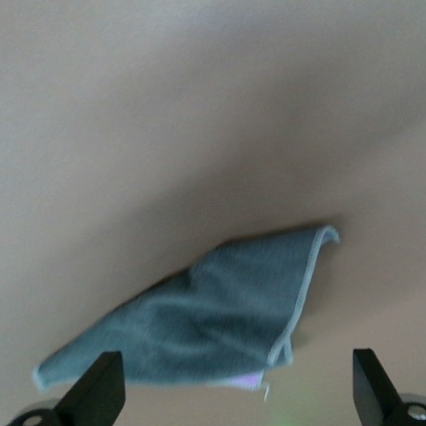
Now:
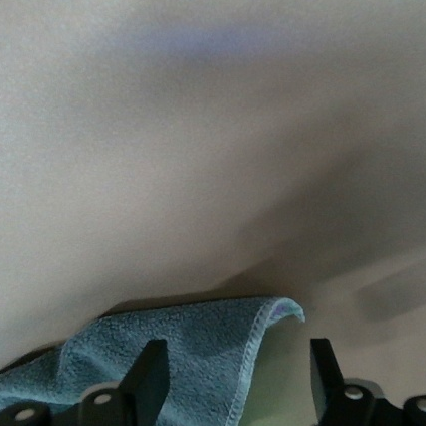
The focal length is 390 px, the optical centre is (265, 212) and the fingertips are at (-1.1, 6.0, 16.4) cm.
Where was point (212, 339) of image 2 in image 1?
[288, 254]
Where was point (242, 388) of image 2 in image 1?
[305, 283]
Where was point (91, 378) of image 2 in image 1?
[215, 285]
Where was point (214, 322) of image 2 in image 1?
[289, 244]
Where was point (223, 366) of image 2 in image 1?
[295, 270]
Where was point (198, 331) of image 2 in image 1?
[279, 250]
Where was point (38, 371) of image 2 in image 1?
[177, 285]
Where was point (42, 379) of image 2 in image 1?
[181, 289]
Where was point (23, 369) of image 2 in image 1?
[166, 285]
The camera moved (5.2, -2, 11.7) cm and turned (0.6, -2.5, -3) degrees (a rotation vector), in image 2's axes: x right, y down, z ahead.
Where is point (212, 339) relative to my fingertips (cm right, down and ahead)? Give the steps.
Match in image 1: (288, 254)
Lens distortion: small
Corrected for the turn = (288, 254) rotated by (-0.6, 2.5, 3) degrees = (303, 260)
Shift in x = 303 − 212 = 91 px
Pixels from centre = 303 − 265 = 38 px
Depth = (focal length × move right − pixels from centre × move ahead) ÷ shift = (390 × 5.2 − 38 × 11.7) ÷ 91 = (2028 − 444.6) ÷ 91 = 1583.4 ÷ 91 = 17.4 cm
Right of the camera = (x − centre x) × depth ÷ focal length = (212 − 265) × 17.4 ÷ 390 = -2.4 cm
Down from the camera = (y − centre y) × depth ÷ focal length = (339 − 212) × 17.4 ÷ 390 = 5.7 cm
Offset = (right, down, depth) − fingertips = (-2.4, 5.7, 17.4) − (-1.1, 6.0, 16.4) = (-1.3, -0.3, 1.0) cm
If I closed now, would that point be between the fingertips? maybe
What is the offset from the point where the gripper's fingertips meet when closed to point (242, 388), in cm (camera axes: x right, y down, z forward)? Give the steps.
Match in image 1: (305, 283)
Lens distortion: small
Corrected for the turn = (305, 283) rotated by (-0.6, 2.5, 3) degrees = (318, 290)
Shift in y = 290 − 388 = -98 px
Pixels from centre = 290 − 212 = 78 px
Depth = (focal length × move down − pixels from centre × move ahead) ÷ shift = (390 × (-2) − 78 × 11.7) ÷ (-98) = (-780 − 912.6) ÷ (-98) = -1692.6 ÷ (-98) = 17.3 cm
Right of the camera = (x − centre x) × depth ÷ focal length = (242 − 265) × 17.3 ÷ 390 = -1.0 cm
Down from the camera = (y − centre y) × depth ÷ focal length = (388 − 212) × 17.3 ÷ 390 = 7.8 cm
Offset = (right, down, depth) − fingertips = (-1.0, 7.8, 17.3) − (-1.1, 6.0, 16.4) = (0.1, 1.8, 0.9) cm
If I closed now, would that point be between the fingertips? no
